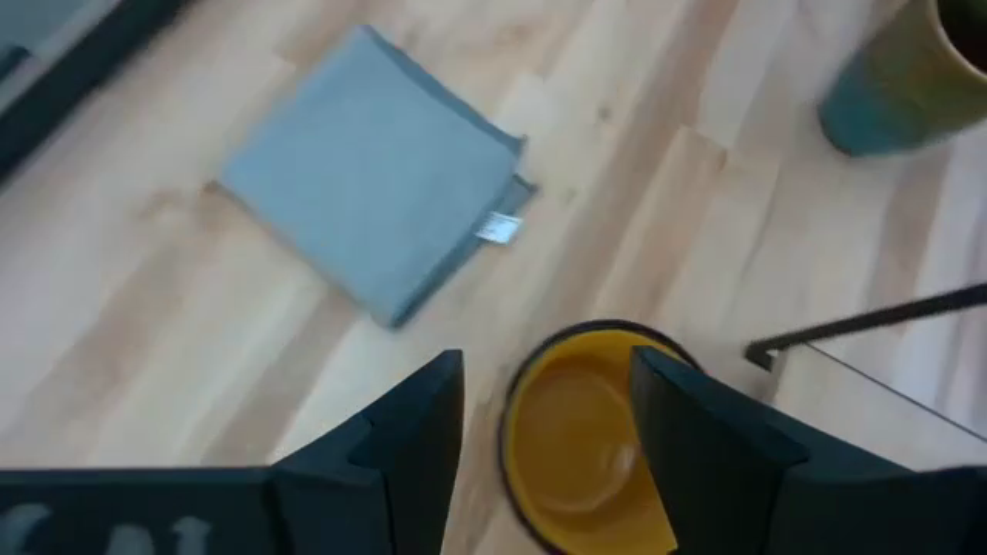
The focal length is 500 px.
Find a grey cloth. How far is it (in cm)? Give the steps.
Position in the image: (372, 170)
Opposite edges: (295, 95), (471, 251)
Size in pixels = sqrt((471 - 295)^2 + (251 - 95)^2) = 235 px
Physical size ≈ 15.4 cm
Depth = focal length * physical size / size in pixels = 500 * 15.4 / 235 = 32.8 cm
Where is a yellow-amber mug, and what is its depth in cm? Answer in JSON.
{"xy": [574, 464], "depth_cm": 31.4}
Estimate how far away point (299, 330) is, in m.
0.314
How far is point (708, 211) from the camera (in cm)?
38.1
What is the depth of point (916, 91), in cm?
32.9
